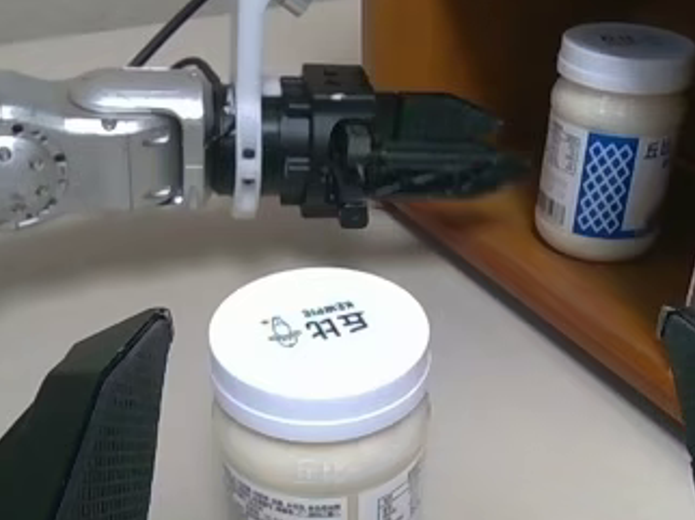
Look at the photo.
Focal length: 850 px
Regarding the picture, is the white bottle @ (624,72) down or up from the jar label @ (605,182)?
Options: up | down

up

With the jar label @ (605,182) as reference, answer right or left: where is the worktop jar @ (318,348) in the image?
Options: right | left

left

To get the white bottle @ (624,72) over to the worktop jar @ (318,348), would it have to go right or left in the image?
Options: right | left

left

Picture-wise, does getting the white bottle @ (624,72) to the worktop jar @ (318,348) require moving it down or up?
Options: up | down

down

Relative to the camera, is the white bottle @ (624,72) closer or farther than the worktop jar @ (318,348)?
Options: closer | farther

farther

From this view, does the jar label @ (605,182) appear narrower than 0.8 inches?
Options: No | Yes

No

